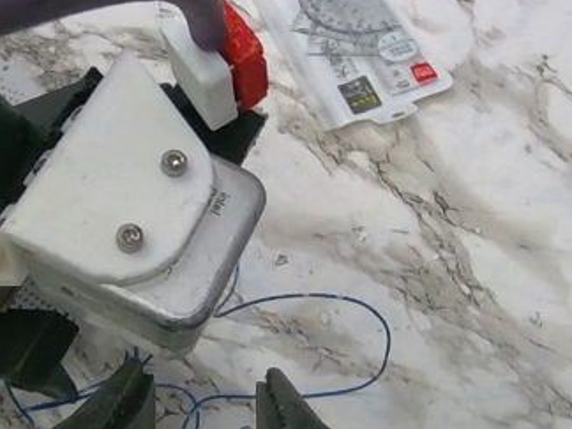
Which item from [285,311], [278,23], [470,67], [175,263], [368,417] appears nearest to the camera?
[175,263]

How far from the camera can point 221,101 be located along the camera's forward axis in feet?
0.48

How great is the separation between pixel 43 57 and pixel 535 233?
0.33 metres

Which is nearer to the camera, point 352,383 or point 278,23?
point 352,383

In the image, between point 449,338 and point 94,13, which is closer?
point 449,338

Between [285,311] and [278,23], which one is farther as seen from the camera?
[278,23]

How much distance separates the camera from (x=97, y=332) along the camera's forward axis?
0.35 m

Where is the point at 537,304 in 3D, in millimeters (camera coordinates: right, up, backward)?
(124, -45, -349)

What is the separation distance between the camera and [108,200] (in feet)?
0.46

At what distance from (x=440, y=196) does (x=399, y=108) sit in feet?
0.20

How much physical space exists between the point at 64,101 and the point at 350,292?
7.81 inches

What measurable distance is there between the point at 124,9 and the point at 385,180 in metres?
0.23

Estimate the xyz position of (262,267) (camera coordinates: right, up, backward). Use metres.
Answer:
(-0.013, -0.029, -0.371)

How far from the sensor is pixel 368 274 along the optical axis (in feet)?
1.19

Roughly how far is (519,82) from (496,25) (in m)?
0.05

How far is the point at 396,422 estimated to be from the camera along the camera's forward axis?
319 mm

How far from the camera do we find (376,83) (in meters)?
0.43

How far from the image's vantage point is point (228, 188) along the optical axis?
0.483ft

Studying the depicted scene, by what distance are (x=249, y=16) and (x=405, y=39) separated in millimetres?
106

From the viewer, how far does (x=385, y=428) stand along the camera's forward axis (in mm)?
318

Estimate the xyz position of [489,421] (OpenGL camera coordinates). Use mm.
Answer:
(94, -95, -317)

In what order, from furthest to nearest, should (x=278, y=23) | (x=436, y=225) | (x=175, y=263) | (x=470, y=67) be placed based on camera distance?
1. (x=278, y=23)
2. (x=470, y=67)
3. (x=436, y=225)
4. (x=175, y=263)

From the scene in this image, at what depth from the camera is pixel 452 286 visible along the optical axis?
35.7 cm
